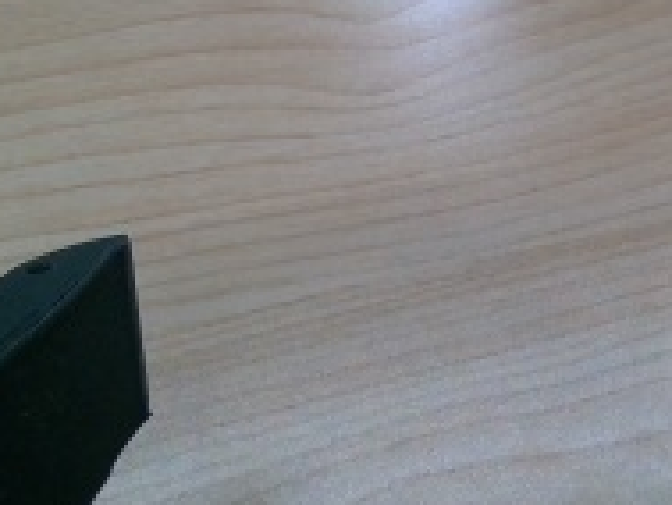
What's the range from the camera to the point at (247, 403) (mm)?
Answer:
127 millimeters
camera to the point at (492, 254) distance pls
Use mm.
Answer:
139 millimeters
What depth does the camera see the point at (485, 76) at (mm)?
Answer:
167 millimeters
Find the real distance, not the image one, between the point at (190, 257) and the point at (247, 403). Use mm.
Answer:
32 millimeters
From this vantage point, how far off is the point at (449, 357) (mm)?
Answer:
127 millimeters
